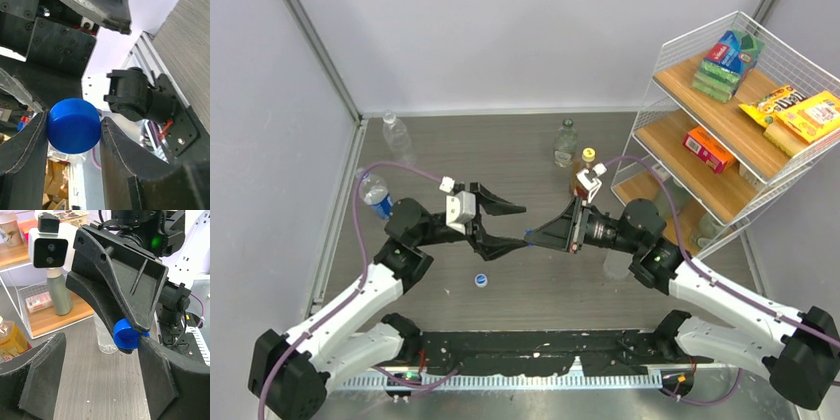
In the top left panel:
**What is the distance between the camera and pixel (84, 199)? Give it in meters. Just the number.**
0.806

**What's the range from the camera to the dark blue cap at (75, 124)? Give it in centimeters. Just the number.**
13.2

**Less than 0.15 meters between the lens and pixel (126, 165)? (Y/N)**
Y

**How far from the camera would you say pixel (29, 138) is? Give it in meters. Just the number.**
0.102

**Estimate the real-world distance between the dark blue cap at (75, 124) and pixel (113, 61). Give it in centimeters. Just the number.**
70.6

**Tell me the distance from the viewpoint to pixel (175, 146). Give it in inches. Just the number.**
19.8

